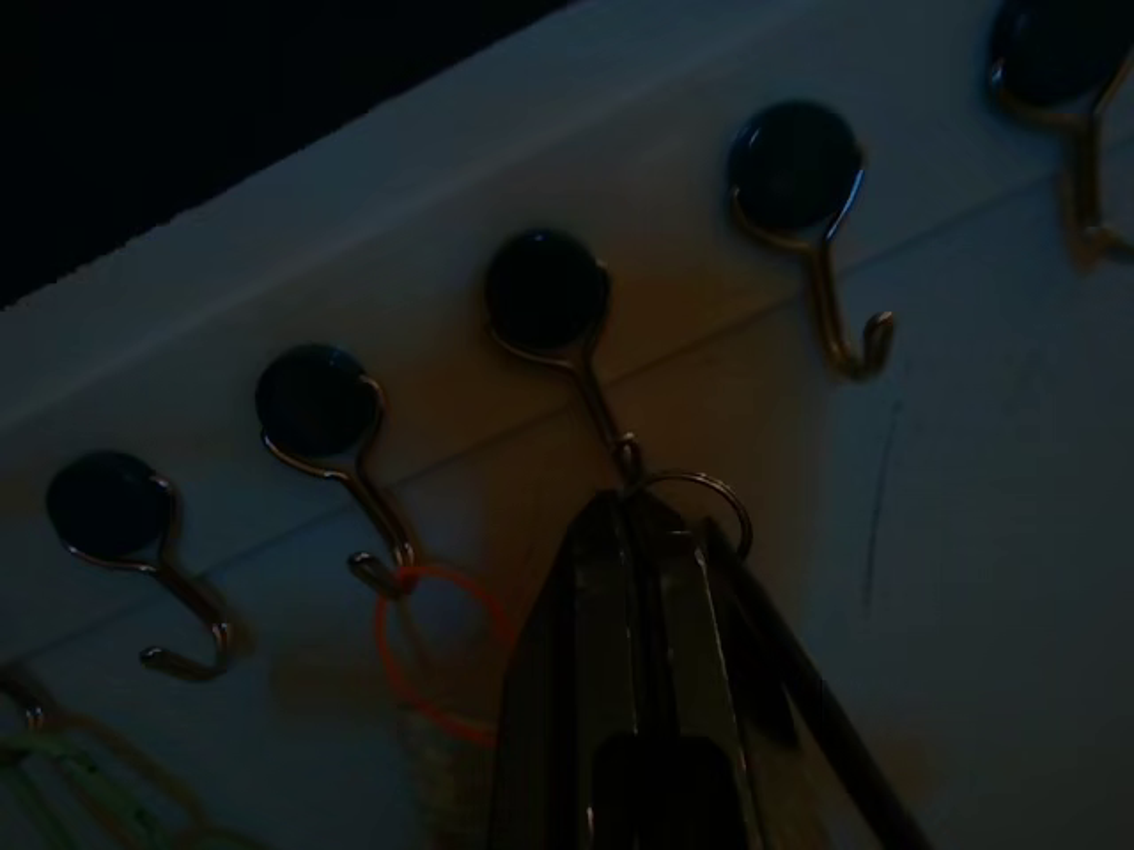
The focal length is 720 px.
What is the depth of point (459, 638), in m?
0.13
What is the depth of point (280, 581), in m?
0.12
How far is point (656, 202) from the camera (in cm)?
10.4
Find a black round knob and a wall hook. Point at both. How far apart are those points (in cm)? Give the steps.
Black round knob: pixel (316, 408), depth ≈ 11.0 cm
Wall hook: pixel (798, 160), depth ≈ 10.1 cm
Offset across the image ≈ 7.9 cm
Depth offset = 11.0 - 10.1 = 0.9 cm
Straight-line distance = sqrt(offset across the image^2 + depth offset^2) = sqrt(7.9^2 + 0.9^2) = 8.0 cm
